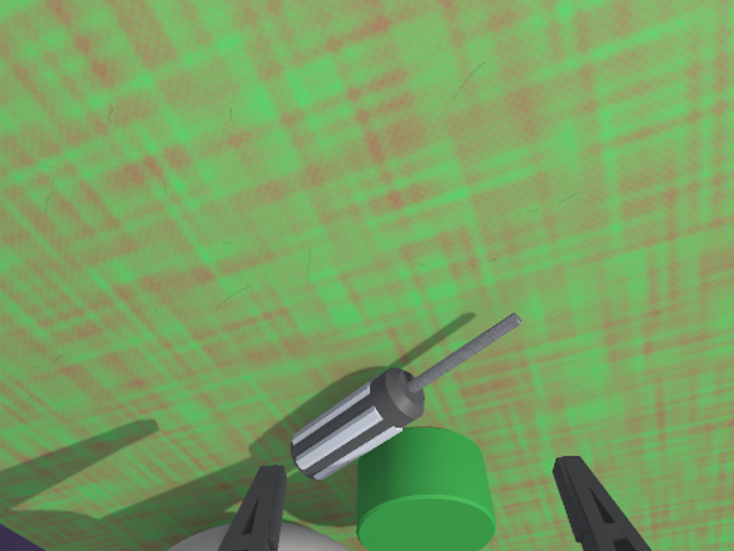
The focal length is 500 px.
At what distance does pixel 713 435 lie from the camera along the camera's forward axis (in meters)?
0.194

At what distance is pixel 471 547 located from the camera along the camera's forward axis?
0.190m

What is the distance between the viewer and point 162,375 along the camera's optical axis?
174mm

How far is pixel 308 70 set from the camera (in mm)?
113

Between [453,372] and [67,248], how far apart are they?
12.5 centimetres

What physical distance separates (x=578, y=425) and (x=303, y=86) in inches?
6.19

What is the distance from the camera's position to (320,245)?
0.141m

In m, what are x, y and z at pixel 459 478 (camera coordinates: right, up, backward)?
(0.032, -0.071, -0.176)

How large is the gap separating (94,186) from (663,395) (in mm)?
195

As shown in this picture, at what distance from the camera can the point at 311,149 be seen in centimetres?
12.4

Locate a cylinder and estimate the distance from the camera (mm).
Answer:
(424,496), 169 mm

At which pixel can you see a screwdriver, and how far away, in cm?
(376, 410), 15.9 cm

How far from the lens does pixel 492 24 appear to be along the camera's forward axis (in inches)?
4.21

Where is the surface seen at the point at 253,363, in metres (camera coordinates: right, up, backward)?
(-0.038, -0.030, -0.170)

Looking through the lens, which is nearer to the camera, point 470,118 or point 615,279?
point 470,118

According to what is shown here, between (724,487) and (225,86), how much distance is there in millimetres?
252

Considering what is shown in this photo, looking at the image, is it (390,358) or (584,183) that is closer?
(584,183)

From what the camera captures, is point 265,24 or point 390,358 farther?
point 390,358

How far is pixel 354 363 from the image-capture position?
17.0cm
